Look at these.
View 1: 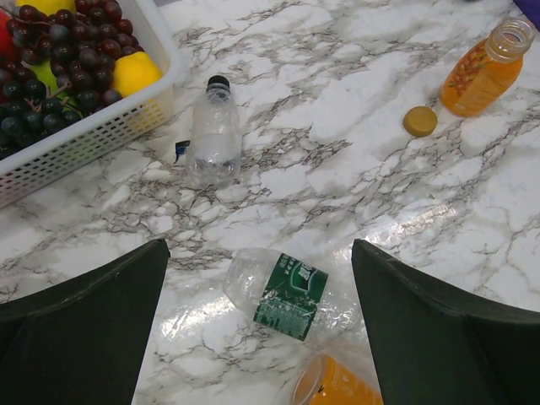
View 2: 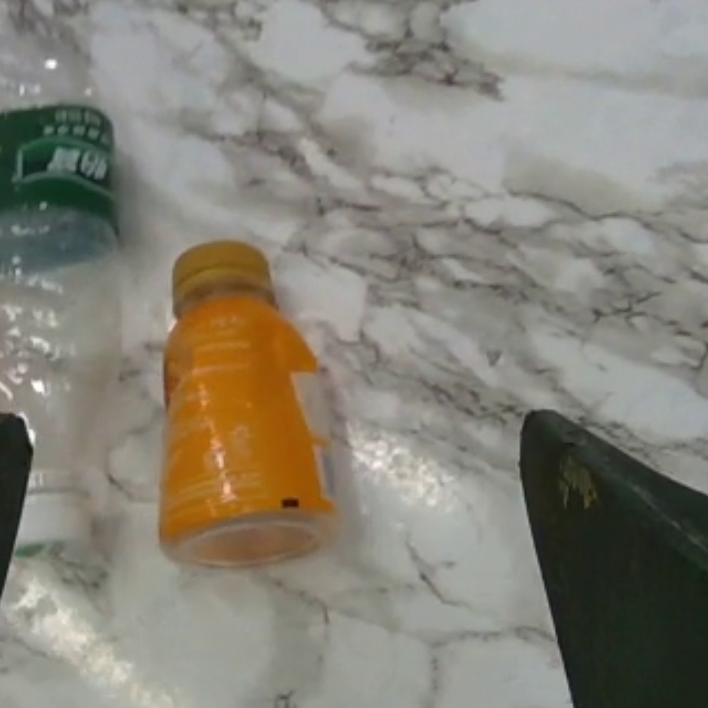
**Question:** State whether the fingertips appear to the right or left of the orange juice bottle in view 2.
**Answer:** right

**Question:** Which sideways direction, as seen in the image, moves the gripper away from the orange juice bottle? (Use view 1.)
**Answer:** left

